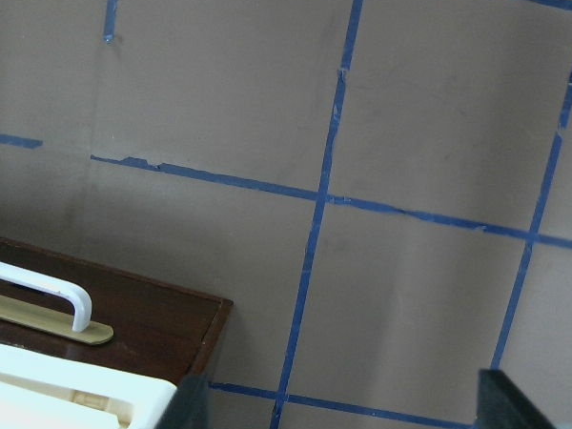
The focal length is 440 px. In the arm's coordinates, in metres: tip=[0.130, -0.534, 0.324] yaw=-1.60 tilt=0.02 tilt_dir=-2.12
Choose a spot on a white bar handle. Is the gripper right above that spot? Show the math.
White bar handle: pixel (11, 274)
Spot straight below the gripper: (316, 241)
Offset right in the picture ≈ -0.230 m
Offset up in the picture ≈ 0.006 m, after correcting for the viewing angle (in raw pixels, the point is below the landing spot)
Picture right, in the arm's axes = (cos(yaw), sin(yaw)) = (cos(-1.60), sin(-1.60)) = (-0.029, -1.000)
Picture up, in the arm's axes = (-sin(yaw), cos(yaw)) = (1.000, -0.029)
Move = offset right × picture right + offset up × picture up = -0.230 × (-0.029, -1.000) + 0.006 × (1.000, -0.029) = (0.013, 0.230) m
Target = tip + move = (0.130, -0.534) + (0.013, 0.230) = (0.143, -0.304) m
Distance to move = √(0.013² + 0.230²) = 0.230 m
Lined up (within 0.02 m)? 0.230 ≥ 0.02, so no
